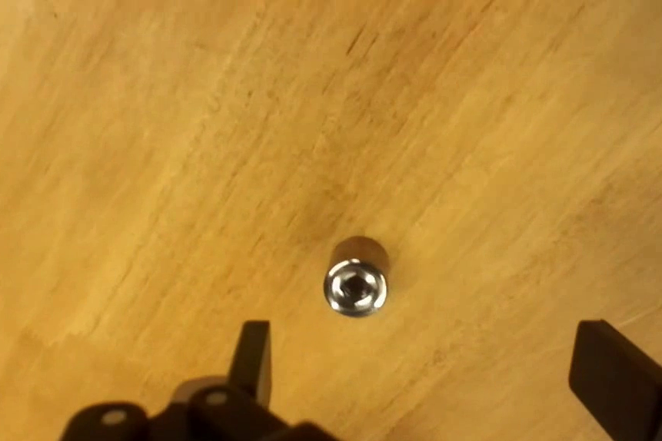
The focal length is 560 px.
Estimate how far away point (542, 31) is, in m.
0.210
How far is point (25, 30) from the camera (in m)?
0.236
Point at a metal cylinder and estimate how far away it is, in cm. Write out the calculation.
Position in the image: (356, 285)
Endpoints: (326, 275), (386, 277)
Apparent size = sqrt((386 - 326)**2 + (277 - 275)**2) = 60 px
Physical size ~ 2.4 cm
Depth = focal length * physical size / apparent size = 560 * 2.4 / 60 = 22.4 cm
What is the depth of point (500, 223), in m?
0.241
